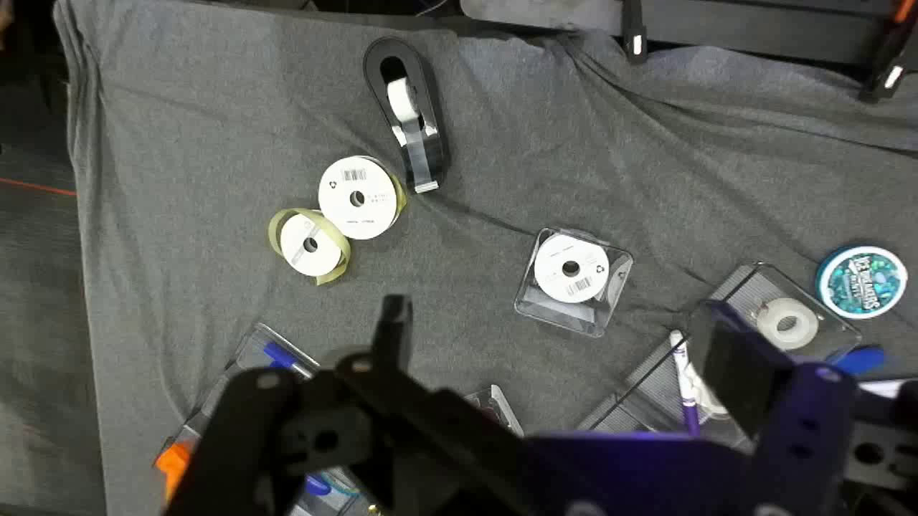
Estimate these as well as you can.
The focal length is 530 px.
The breadth of the black tape dispenser at column 393, row 67 is about 5.4 cm.
The estimate for the length of the black tape dispenser at column 393, row 67 is 15.8 cm.
The photo places the small spool at column 782, row 309 at a depth of 58.3 cm.
The small spool at column 782, row 309 and the black tape dispenser at column 393, row 67 are 50.0 cm apart.
Seen from the camera, the black tape dispenser at column 393, row 67 lies at a depth of 55.2 cm.
